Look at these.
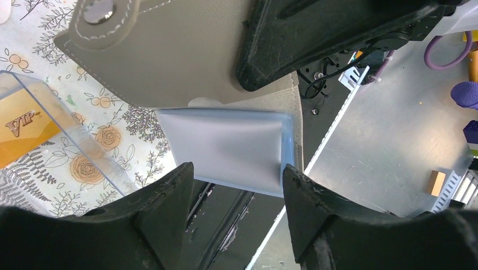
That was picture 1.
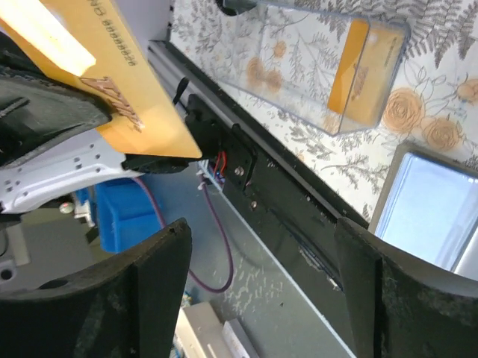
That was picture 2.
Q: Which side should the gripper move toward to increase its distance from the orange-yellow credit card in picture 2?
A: left
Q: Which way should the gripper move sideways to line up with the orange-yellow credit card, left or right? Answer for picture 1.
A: left
